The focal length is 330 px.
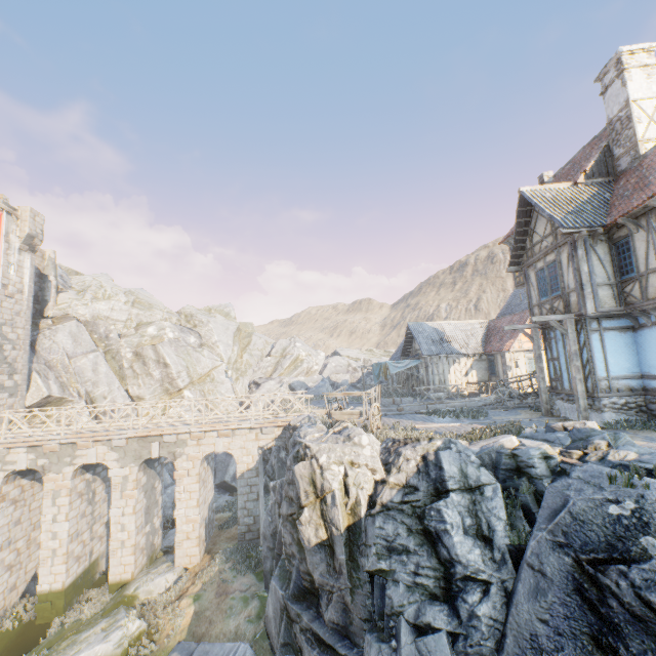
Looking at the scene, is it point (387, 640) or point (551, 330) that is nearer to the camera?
point (387, 640)

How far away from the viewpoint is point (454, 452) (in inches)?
333

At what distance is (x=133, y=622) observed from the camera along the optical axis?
1242 cm

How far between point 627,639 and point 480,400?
18.3 m

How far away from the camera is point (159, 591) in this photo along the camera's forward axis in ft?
49.2

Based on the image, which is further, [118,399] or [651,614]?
[118,399]

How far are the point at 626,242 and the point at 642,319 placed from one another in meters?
2.76

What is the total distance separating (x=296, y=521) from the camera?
391 inches

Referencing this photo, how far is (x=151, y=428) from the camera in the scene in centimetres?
1656

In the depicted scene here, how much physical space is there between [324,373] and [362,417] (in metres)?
27.8

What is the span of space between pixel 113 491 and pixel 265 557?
840cm

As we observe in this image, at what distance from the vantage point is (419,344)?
27.0 meters

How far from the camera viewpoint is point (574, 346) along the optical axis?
12.3 m

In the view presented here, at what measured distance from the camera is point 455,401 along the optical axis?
21891mm

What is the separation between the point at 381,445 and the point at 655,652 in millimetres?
6382

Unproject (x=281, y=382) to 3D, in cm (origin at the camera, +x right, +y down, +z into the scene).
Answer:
(-512, 602, 3603)

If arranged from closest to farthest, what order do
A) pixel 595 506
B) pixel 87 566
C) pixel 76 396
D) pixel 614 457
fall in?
pixel 595 506 → pixel 614 457 → pixel 87 566 → pixel 76 396

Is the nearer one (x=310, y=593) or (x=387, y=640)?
(x=387, y=640)

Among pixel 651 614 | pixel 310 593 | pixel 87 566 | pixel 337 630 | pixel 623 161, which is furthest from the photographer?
pixel 87 566

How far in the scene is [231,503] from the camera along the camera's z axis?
2442 cm

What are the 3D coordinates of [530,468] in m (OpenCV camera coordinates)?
(4.80, 3.35, 7.79)

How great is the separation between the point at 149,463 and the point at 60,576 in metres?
5.64

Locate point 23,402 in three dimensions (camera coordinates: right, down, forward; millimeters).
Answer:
(-20119, 4903, 21641)
